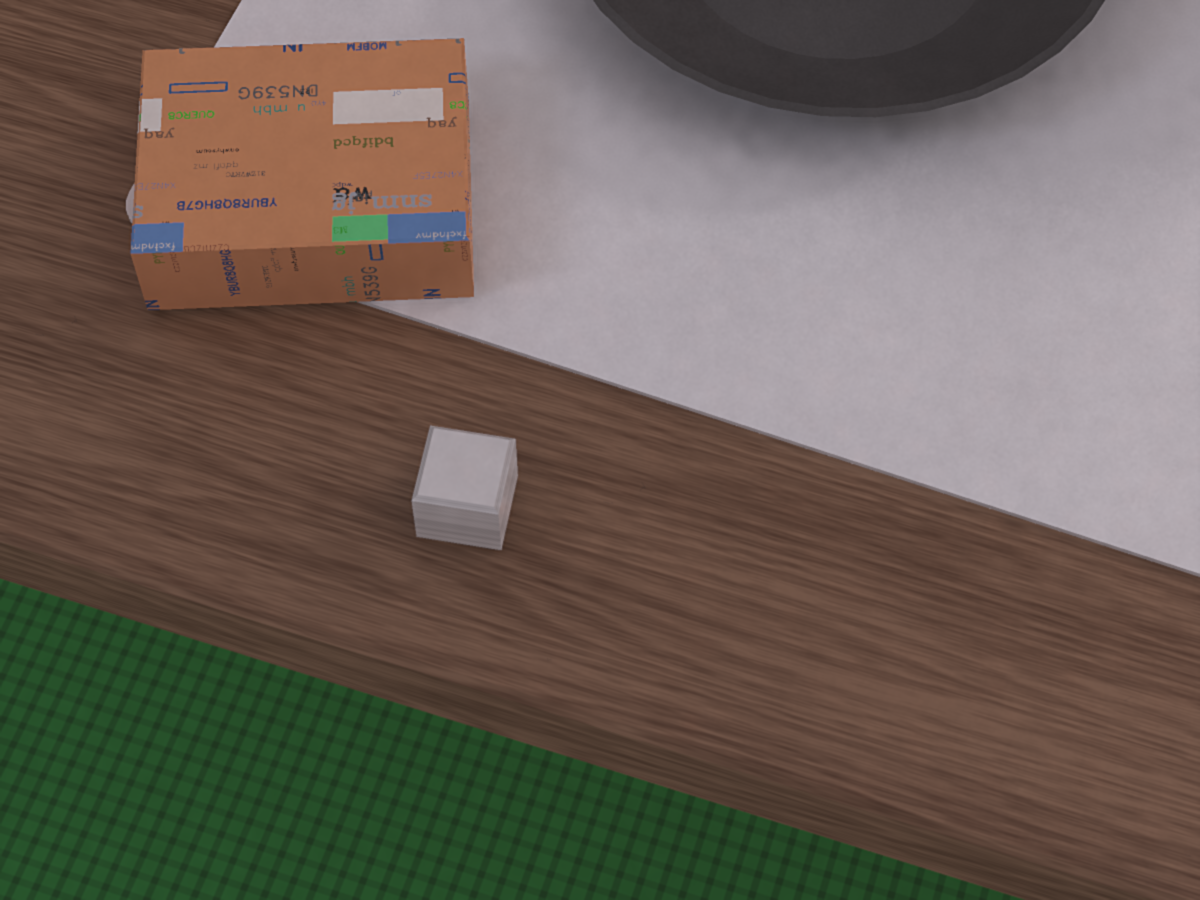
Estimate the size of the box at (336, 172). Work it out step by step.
Real size ~ 8.6 cm
Edge pixels: (135, 180), (470, 167)
Size in pixels = sqrt((470 - 135)**2 + (180 - 167)**2) = 335 px
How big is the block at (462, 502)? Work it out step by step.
Real size ~ 2.8 cm
Edge pixels: (456, 542), (473, 432)
Size in pixels = sqrt((473 - 456)**2 + (542 - 432)**2) = 111 px
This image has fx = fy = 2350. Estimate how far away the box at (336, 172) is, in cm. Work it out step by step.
Distance from the camera = focal length * real size / size in pixels = 2350 * 8.6 / 335 = 60.3 cm
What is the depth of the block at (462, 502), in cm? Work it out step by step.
Distance from the camera = focal length * real size / size in pixels = 2350 * 2.8 / 111 = 59.3 cm
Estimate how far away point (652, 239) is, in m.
0.630
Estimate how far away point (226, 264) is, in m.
0.601
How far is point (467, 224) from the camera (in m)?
0.599
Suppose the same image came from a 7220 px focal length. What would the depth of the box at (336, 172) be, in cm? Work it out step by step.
Distance from the camera = focal length * real size / size in pixels = 7220 * 8.6 / 335 = 185.3 cm
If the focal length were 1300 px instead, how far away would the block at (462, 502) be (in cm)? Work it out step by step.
Distance from the camera = focal length * real size / size in pixels = 1300 * 2.8 / 111 = 32.8 cm
